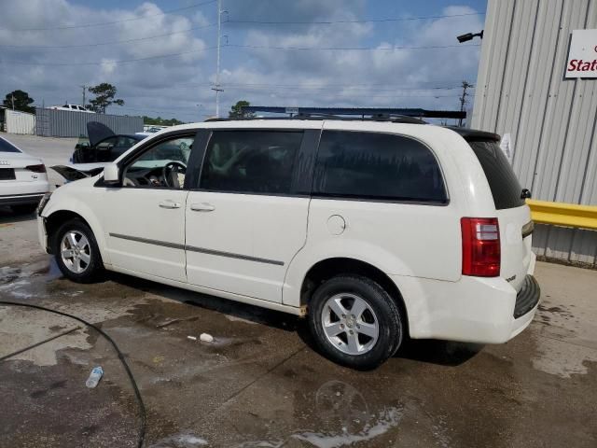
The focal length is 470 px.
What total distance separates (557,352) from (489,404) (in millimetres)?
1256

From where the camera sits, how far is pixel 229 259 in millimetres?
3945

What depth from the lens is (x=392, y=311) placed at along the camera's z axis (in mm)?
3277

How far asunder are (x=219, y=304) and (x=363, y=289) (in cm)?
194

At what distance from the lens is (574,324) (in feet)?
15.3

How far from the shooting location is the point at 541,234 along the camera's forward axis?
699 centimetres

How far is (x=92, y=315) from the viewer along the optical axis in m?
4.33

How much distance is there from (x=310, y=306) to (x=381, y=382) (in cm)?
76

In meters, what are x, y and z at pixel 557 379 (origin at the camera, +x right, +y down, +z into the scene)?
(1.94, 1.16, 3.56)

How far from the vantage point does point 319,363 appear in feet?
11.9

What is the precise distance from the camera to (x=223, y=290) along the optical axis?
13.3 ft

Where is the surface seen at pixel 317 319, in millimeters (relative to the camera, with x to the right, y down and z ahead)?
(147, 733, 3639)

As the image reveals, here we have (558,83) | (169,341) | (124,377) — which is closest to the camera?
(124,377)

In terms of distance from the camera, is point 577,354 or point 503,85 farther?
point 503,85

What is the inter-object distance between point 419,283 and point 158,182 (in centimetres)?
297

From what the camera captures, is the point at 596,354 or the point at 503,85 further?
the point at 503,85

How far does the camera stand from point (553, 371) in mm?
3670

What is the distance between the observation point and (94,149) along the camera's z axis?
1183 cm

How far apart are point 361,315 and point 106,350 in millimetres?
1978

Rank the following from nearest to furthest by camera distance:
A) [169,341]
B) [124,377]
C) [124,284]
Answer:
[124,377] < [169,341] < [124,284]

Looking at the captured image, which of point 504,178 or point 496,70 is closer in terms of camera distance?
point 504,178

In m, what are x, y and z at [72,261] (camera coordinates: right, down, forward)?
(-2.46, 0.41, 5.16)

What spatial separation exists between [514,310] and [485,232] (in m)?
0.59
